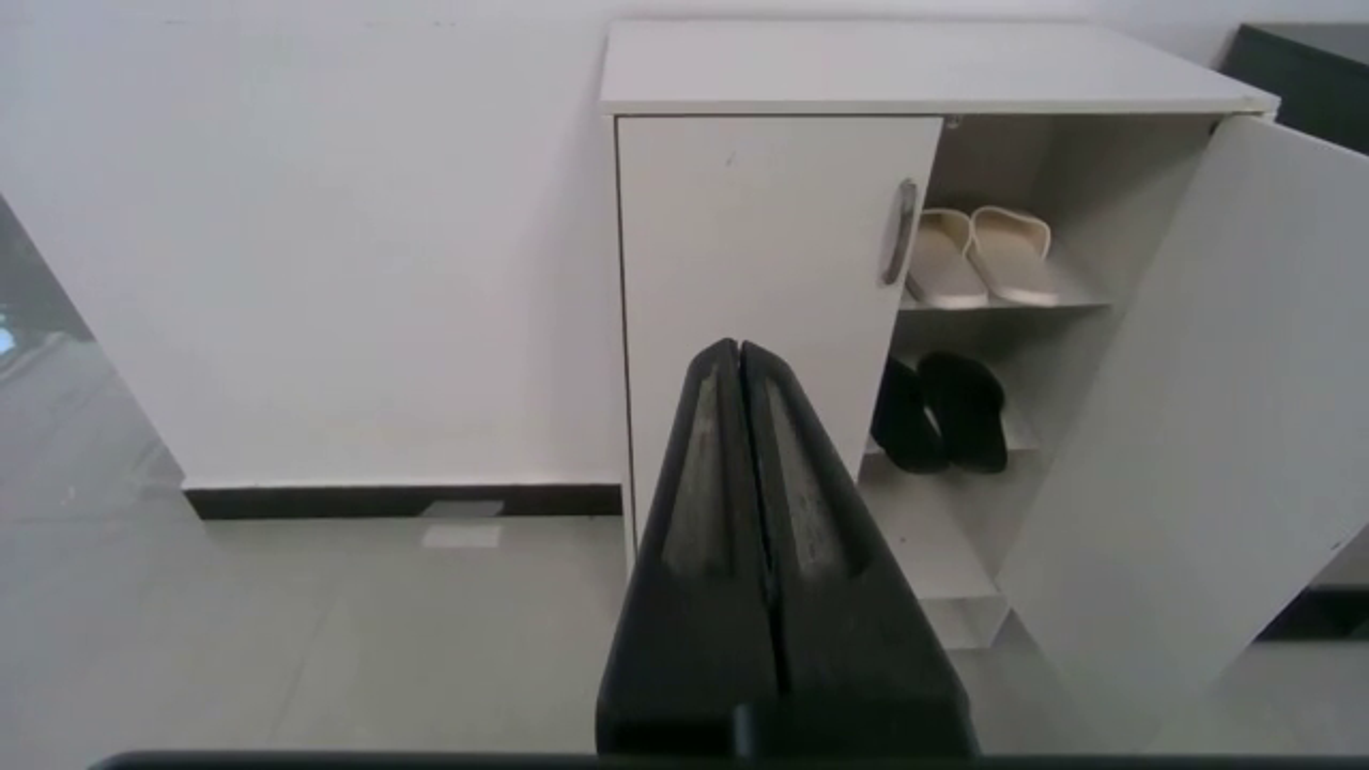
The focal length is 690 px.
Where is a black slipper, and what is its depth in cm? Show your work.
Location: (963, 392)
Endpoints: (937, 423), (1005, 397)
Size in the image = √((1005 − 937)² + (423 − 397)²) = 73 px
Actual size ≈ 9.1 cm
Depth = focal length × actual size / size in the image = 690 × 9.1 / 73 = 86.0 cm
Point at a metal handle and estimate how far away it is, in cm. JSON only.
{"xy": [905, 185], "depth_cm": 51.5}
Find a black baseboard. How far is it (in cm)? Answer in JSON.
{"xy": [529, 499], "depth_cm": 111.1}
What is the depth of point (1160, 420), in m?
0.653
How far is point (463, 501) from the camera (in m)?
1.107
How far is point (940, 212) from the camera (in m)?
0.719
